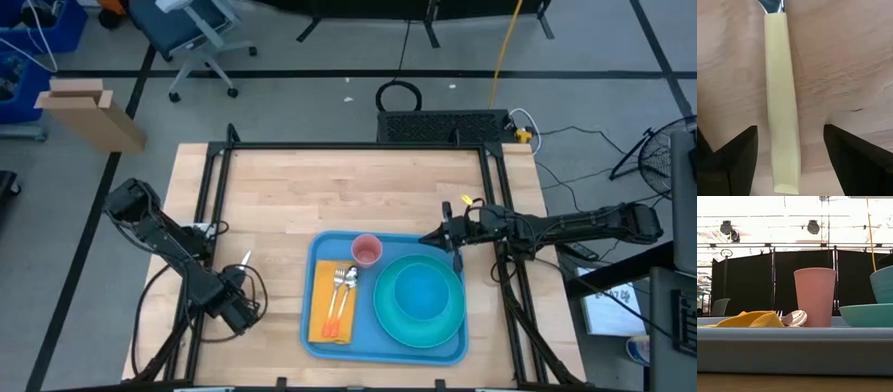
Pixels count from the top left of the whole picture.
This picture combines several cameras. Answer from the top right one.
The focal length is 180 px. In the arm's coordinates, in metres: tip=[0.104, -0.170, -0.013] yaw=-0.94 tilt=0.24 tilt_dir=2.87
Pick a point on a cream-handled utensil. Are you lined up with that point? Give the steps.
Cream-handled utensil: at (781, 98)
Spot straight below the gripper: (790, 130)
Offset right in the picture ≈ -0.006 m
Offset up in the picture ≈ 0.023 m
Picture right, in the arm's axes = (cos(yaw), sin(yaw)) = (cos(-0.94), sin(-0.94)) = (0.590, -0.808)
Picture up, in the arm's axes = (-sin(yaw), cos(yaw)) = (0.808, 0.590)
Move = offset right × picture right + offset up × picture up = -0.006 × (0.590, -0.808) + 0.023 × (0.808, 0.590) = (0.015, 0.018) m
Goal = tip + move = (0.104, -0.170) + (0.015, 0.018) = (0.119, -0.152) m
Distance to move = √(0.015² + 0.018²) = 0.023 m
Lined up (within 0.02 m)? 0.023 ≥ 0.02, so no
